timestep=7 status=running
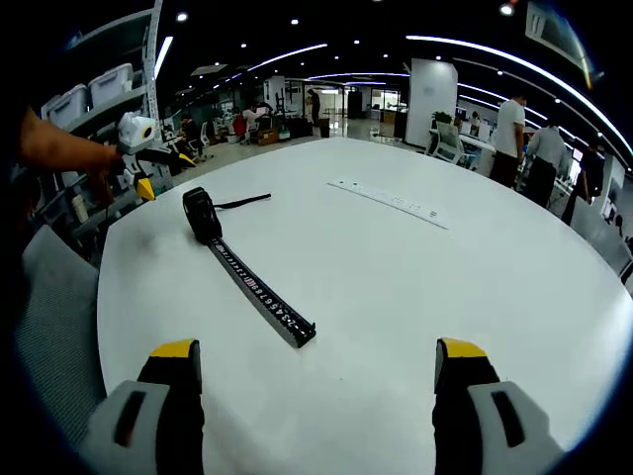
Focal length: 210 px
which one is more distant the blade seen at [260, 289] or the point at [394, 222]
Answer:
The point at [394, 222].
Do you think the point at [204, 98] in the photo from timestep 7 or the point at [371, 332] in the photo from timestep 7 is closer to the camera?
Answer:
The point at [371, 332] in the photo from timestep 7.
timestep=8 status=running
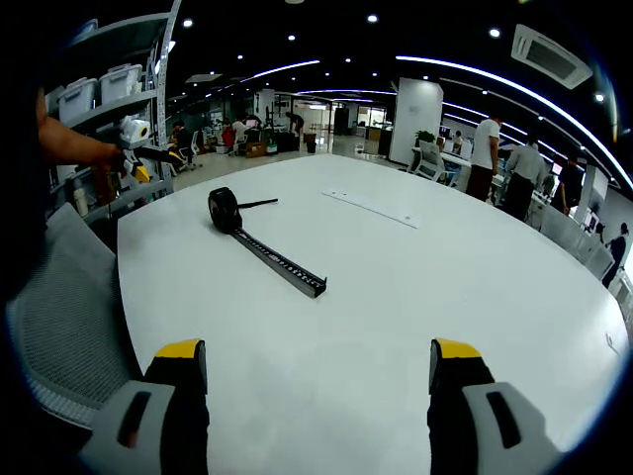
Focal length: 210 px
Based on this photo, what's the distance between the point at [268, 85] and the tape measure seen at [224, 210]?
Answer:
~705.7cm.
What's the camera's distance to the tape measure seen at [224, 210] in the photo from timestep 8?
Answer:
~38.5cm.
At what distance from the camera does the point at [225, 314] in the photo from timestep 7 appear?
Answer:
~21.8cm.
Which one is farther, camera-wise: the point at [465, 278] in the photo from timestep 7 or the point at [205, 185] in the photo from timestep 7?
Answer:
The point at [205, 185] in the photo from timestep 7.
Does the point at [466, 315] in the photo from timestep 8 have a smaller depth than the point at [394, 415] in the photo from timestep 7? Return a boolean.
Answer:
False
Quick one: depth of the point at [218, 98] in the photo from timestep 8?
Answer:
~479.0cm.
